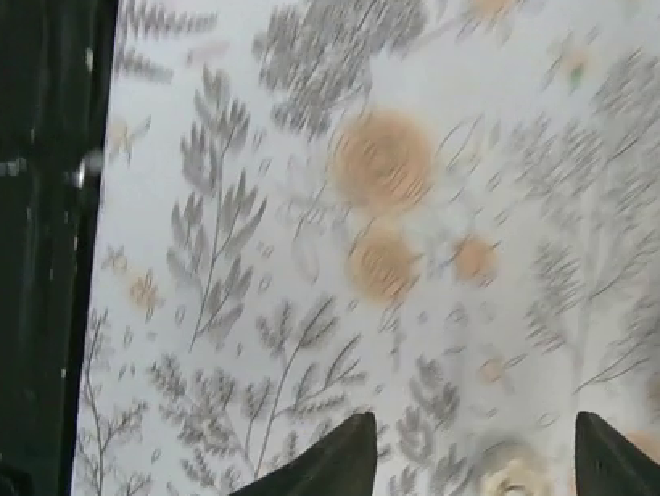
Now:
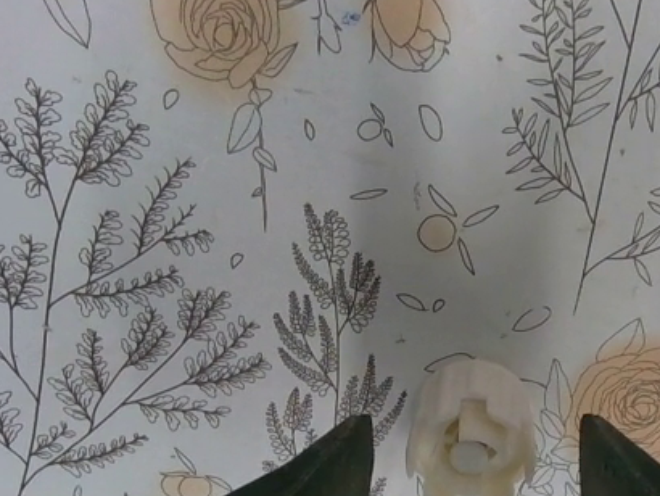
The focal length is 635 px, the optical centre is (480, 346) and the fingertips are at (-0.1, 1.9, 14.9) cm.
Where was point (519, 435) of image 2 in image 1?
[543, 493]
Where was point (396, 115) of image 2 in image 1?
[469, 308]
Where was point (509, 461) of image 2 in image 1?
out of view
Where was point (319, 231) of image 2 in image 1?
[426, 371]
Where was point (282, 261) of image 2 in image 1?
[404, 389]
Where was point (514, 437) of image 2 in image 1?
[540, 494]
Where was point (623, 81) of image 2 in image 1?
[589, 286]
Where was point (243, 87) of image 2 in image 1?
[390, 298]
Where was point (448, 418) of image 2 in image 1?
[498, 482]
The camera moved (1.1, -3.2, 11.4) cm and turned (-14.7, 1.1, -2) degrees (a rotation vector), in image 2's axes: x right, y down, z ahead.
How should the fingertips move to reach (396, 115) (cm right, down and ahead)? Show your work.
In image 1: (469, 308)
Lens distortion: small
Without the rotation = (469, 308) rotated by (14.7, -1.1, 2) degrees = (460, 138)
Shift in x = 460 - 396 = 64 px
Pixels from centre = 460 - 480 = -20 px
Depth = (focal length * move right - pixels from centre * move ahead) / shift = (635 * 1.1 - (-20) * 11.4) / 64 = (698.5 - (-228)) / 64 = 926.5 / 64 = 14.5 cm
Right of the camera = (x - centre x) * depth / focal length = (396 - 480) * 14.5 / 635 = -1.9 cm
Down from the camera = (y - centre y) * depth / focal length = (115 - 346) * 14.5 / 635 = -5.3 cm
Offset = (right, down, depth) - fingertips = (-1.9, -5.3, 14.5) - (-0.1, 1.9, 14.9) = (-1.8, -7.2, -0.4) cm
Is that point where the fingertips would close? no
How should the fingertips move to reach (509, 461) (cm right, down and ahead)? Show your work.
In image 1: out of view, so can't triangulate
Depth ~ 15.6 cm
Right of the camera = (x - centre x) * depth / focal length = (509 - 480) * 15.6 / 635 = 0.7 cm
Down from the camera = (y - centre y) * depth / focal length = (461 - 346) * 15.6 / 635 = 2.8 cm
Offset = (right, down, depth) - fingertips = (0.7, 2.8, 15.6) - (-0.1, 1.9, 14.9) = (0.8, 0.9, 0.7) cm
Is that point where the fingertips would close? maybe
